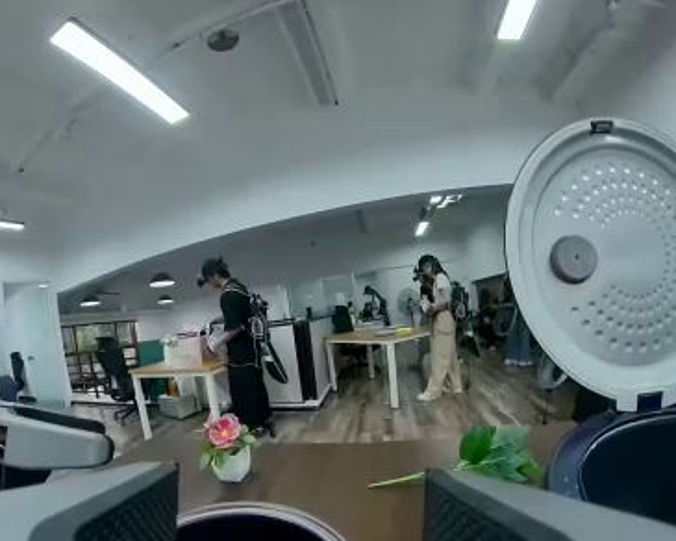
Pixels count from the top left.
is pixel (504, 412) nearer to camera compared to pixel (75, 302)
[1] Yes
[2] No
1
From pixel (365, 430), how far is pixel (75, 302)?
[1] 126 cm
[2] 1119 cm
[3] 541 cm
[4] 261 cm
3
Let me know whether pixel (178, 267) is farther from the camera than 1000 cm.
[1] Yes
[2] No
2
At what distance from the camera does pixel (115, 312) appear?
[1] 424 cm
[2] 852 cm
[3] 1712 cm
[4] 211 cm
1
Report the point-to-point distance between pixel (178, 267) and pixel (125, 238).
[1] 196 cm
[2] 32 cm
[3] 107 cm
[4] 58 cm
3
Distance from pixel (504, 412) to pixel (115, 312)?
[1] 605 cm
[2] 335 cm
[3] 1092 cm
1
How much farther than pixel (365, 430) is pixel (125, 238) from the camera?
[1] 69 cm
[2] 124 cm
2
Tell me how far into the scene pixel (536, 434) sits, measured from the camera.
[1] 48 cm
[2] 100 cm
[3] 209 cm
1
